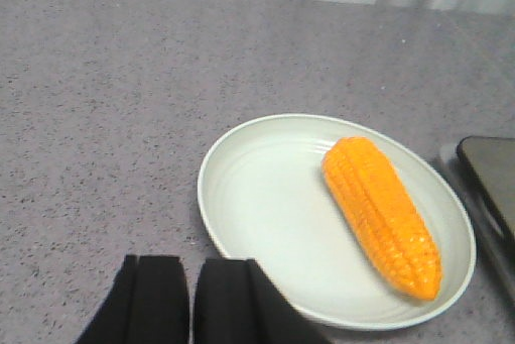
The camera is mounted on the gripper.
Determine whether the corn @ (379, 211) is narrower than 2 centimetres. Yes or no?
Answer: No.
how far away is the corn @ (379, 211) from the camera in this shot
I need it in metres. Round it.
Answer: 0.34 metres.
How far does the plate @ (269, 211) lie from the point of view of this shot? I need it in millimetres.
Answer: 376 millimetres.
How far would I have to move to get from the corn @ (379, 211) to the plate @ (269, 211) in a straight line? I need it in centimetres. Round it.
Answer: 8 centimetres.
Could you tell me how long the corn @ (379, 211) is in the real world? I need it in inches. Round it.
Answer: 5 inches.
